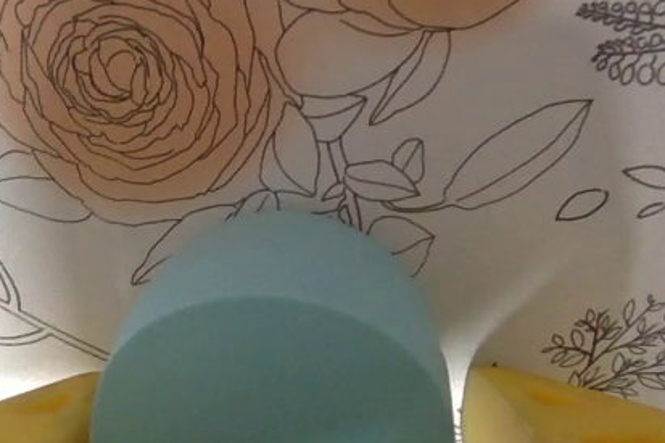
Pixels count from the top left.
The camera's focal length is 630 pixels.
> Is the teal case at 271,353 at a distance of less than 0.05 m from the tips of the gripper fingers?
Yes.
